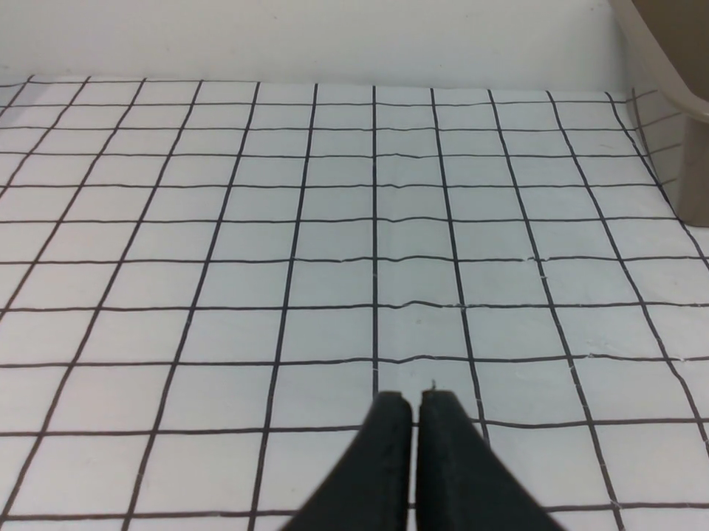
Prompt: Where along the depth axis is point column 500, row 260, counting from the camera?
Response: 14.4 in from the camera.

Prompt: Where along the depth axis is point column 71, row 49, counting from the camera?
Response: 20.9 in from the camera.

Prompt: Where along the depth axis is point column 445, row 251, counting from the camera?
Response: 14.7 in from the camera.

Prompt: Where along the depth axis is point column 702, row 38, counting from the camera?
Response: 19.2 in from the camera.

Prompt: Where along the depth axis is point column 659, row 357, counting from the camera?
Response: 12.1 in from the camera.

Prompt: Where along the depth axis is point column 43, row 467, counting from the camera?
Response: 10.6 in from the camera.

